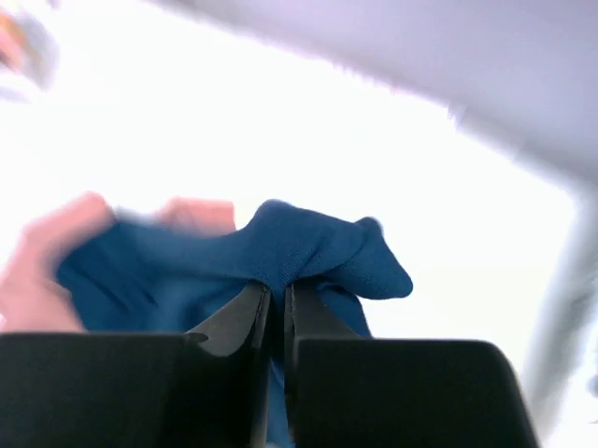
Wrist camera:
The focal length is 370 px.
Q1. The navy cloth at (308,246) is how far from the camera (centimeters)? No need to be exact. Reply in plain English.
A1. Looking through the camera, the navy cloth at (308,246) is about 12 cm away.

Q2. What depth would a depth sensor at the camera report for the spot at (20,308) (centimeters)? No need to be exact. Reply in plain English.
A2. In camera coordinates, the spot at (20,308) has a depth of 37 cm.

Q3. Estimate depth: the spot at (482,337). Measure in centimeters. No need to be exact. Reply in plain English.
A3. Measured from the camera, the spot at (482,337) is 40 cm away.

